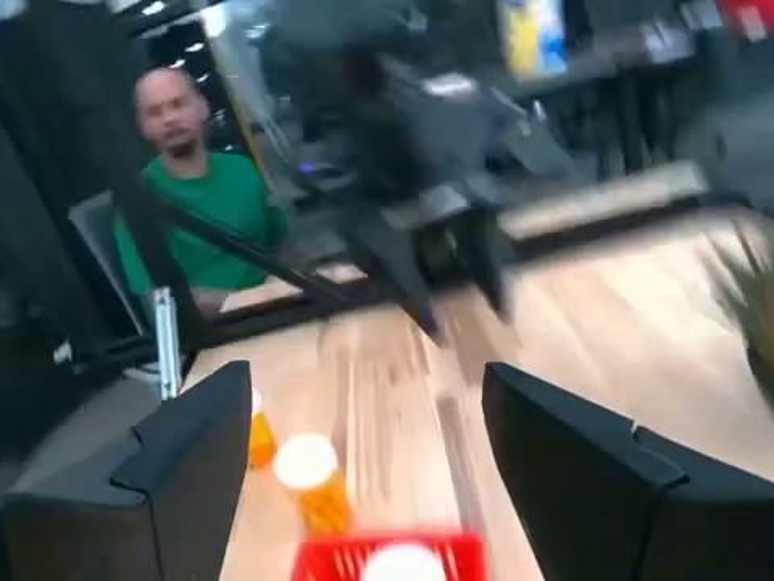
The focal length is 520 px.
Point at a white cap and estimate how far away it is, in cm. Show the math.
Pixel: (307, 459)
Opposite edges: (283, 483), (327, 439)
Span in pixels = √((327 − 283)² + (483 − 439)²) = 62 px
Real span ≈ 4.6 cm
Distance from the camera = focal length × real span / span in pixels = 520 × 4.6 / 62 = 38.6 cm
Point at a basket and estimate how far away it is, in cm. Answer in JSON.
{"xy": [332, 557], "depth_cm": 32.3}
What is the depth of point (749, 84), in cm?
295.0
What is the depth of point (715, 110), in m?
3.040
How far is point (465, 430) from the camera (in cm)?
45.5
